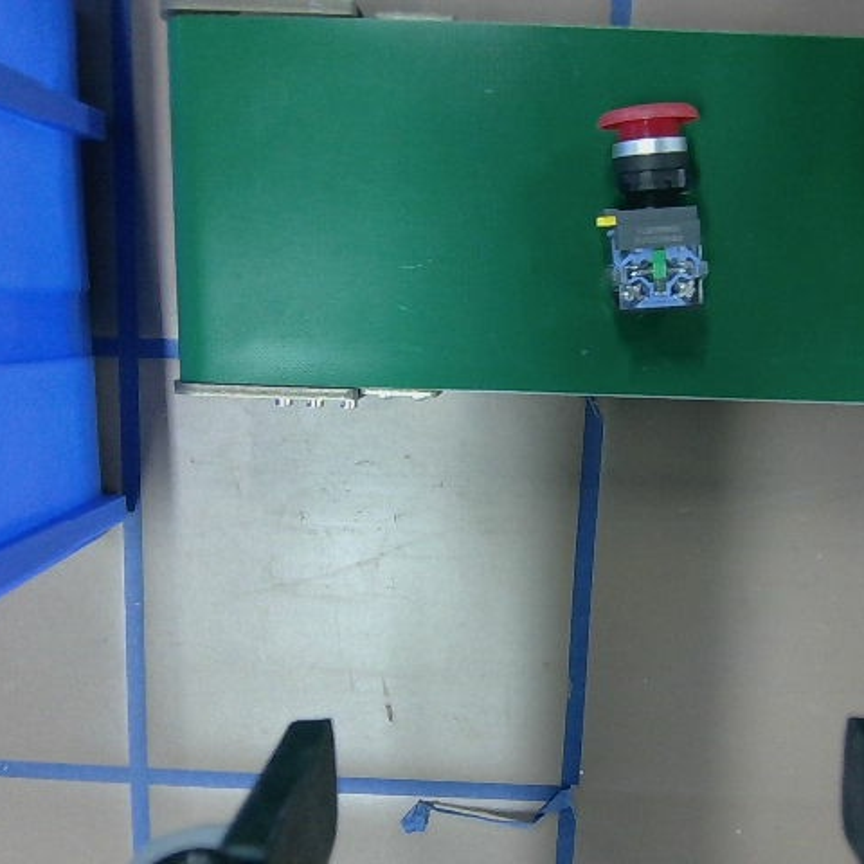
The red-capped button located at (657, 117) is located 10.4 in from the end effector's fingertips.
